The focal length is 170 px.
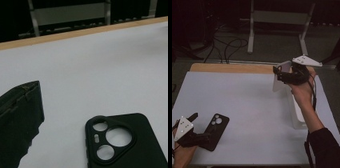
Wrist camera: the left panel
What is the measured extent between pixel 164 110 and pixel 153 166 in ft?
0.307

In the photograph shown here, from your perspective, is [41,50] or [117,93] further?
[41,50]

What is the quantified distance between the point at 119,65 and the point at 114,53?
5.2 cm

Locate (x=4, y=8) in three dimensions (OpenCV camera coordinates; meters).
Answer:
(-0.634, -0.615, 1.519)

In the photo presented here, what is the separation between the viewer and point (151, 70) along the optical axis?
30.7 cm

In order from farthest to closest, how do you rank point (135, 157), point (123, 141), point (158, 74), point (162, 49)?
point (162, 49) > point (158, 74) > point (123, 141) > point (135, 157)

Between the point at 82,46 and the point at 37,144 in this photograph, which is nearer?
the point at 37,144

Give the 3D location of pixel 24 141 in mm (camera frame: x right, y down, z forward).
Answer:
(-24, 24, 78)

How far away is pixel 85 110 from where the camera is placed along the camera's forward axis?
0.238 metres

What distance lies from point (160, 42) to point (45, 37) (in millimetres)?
316

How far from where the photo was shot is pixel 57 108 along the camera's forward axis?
0.805 ft

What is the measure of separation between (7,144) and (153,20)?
660 mm

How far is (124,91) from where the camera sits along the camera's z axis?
264mm

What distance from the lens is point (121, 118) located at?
8.19 inches

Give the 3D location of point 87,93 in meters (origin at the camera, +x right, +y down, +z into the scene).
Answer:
(0.007, 0.015, 0.266)

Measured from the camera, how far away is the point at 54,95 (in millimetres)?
268

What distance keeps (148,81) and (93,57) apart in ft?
0.411

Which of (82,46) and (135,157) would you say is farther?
(82,46)

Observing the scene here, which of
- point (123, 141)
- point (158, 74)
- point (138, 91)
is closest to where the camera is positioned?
point (123, 141)

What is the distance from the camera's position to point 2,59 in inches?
14.58

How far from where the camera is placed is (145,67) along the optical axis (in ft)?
1.037

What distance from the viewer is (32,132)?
8.3cm

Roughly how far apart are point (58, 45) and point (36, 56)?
0.066 metres
